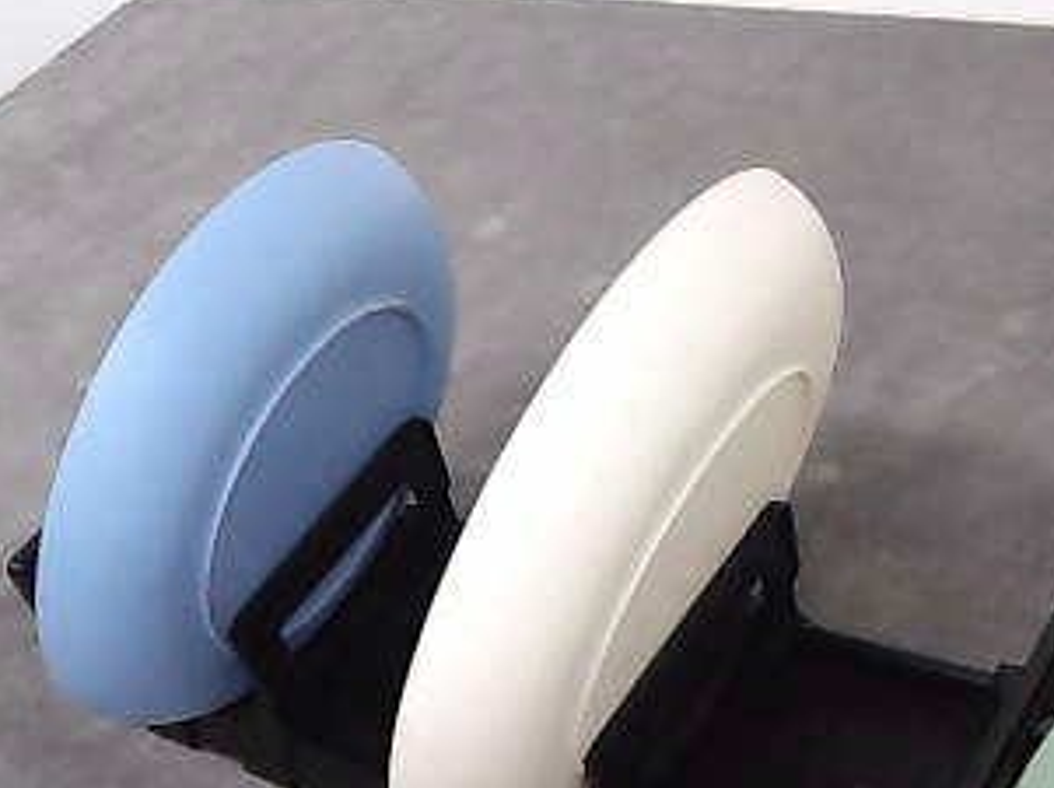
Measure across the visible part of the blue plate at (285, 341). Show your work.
True size ≈ 18.2 cm
Opposite edges: (60, 685), (408, 180)
Size in pixels = √((408 − 60)² + (685 − 180)²) = 613 px
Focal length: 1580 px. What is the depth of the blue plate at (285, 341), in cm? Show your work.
Distance = focal length × true size ÷ size in pixels = 1580 × 18.2 ÷ 613 = 46.9 cm
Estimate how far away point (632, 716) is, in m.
0.41
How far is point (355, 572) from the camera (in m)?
0.54
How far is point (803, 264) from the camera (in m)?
0.38
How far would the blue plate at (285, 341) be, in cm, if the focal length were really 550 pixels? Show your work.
Distance = focal length × true size ÷ size in pixels = 550 × 18.2 ÷ 613 = 16.3 cm
